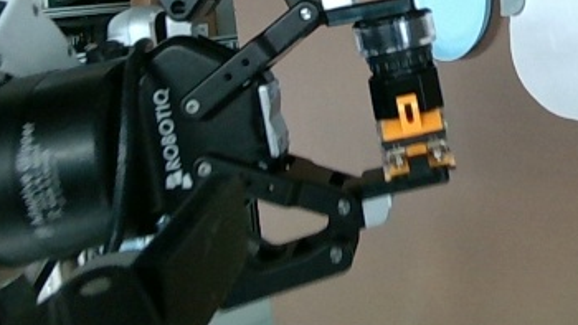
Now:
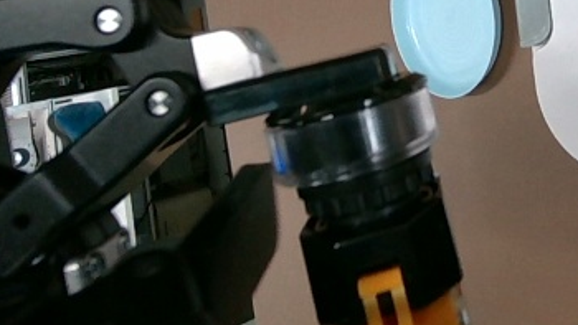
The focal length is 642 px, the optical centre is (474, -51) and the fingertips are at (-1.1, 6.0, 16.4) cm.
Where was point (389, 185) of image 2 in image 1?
[411, 58]
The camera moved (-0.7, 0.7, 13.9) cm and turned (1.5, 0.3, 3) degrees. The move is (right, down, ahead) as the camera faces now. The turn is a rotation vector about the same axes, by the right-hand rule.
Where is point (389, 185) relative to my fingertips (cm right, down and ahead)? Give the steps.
Same point in image 1: (411, 58)
Lens distortion: small
With the camera's turn undone = (411, 58) rotated by (-1.5, -0.3, -3) degrees = (414, 79)
Disparity in y = 79 - 185 = -106 px
Pixels from centre = 79 - (-51) = 130 px
Depth = (focal length * move down - pixels from centre * move ahead) / disparity = (642 * 0.7 - 130 * 13.9) / (-106) = (449.4 - 1807) / (-106) = -1357.6 / (-106) = 12.8 cm
Right of the camera = (x - centre x) * depth / focal length = (389 - 474) * 12.8 / 642 = -1.7 cm
Down from the camera = (y - centre y) * depth / focal length = (185 - (-51)) * 12.8 / 642 = 4.7 cm
Offset = (right, down, depth) - fingertips = (-1.7, 4.7, 12.8) - (-1.1, 6.0, 16.4) = (-0.6, -1.3, -3.6) cm
Is that point where the fingertips would close? maybe
